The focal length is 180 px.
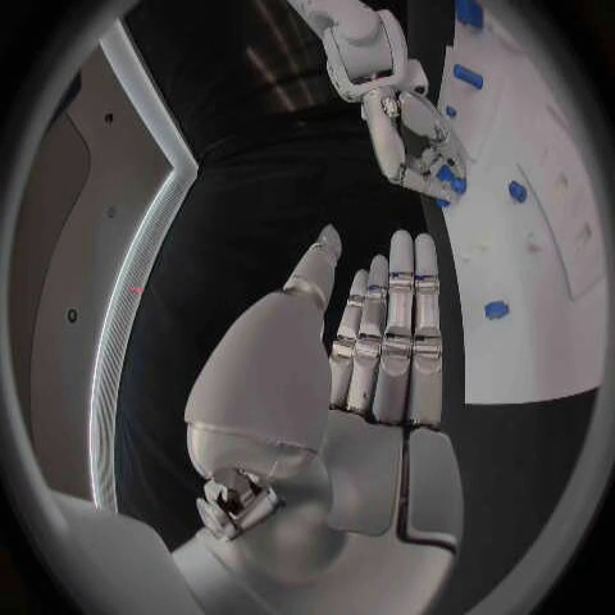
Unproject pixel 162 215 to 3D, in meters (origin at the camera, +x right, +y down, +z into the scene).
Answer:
(-1.195, -0.596, 1.032)

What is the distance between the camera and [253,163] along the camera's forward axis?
41.54 inches

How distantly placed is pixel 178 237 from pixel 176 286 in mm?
375

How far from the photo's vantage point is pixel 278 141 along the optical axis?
104.1 cm

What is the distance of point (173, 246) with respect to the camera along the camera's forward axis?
103.2 cm

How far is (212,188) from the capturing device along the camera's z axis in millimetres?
1108

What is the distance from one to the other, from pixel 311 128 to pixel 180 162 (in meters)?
1.209

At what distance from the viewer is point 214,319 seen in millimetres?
765

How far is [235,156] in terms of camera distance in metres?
1.147

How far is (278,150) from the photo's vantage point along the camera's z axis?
40.49 inches

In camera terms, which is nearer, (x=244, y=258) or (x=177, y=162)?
(x=244, y=258)

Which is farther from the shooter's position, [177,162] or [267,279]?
[177,162]

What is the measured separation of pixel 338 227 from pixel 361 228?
0.333 feet

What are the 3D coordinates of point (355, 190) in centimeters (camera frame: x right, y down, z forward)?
(22.3, -46.9, 78.1)

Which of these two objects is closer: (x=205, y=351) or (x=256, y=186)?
(x=205, y=351)

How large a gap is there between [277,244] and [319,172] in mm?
429

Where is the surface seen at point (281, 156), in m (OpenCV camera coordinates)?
(-0.195, -0.808, 0.995)

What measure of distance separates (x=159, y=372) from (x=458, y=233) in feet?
4.092

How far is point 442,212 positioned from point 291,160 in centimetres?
100.3

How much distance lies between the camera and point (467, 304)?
0.598 feet

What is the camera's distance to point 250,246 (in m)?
0.831
